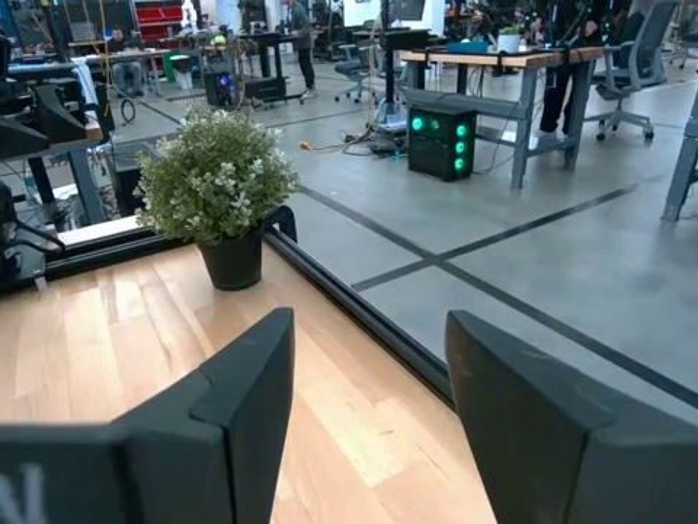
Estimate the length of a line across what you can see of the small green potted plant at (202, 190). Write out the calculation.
Physical span ~ 15.2 cm
Edge pixels: (142, 167), (266, 216)
Apparent span = sqrt((266 - 142)**2 + (216 - 167)**2) = 133 px
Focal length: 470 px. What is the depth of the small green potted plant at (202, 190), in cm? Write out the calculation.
Depth = focal length * physical span / apparent span = 470 * 15.2 / 133 = 53.7 cm
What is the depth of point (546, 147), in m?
3.324
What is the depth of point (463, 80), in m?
3.533
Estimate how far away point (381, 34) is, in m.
3.970
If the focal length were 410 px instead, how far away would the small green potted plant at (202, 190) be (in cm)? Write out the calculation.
Depth = focal length * physical span / apparent span = 410 * 15.2 / 133 = 46.9 cm
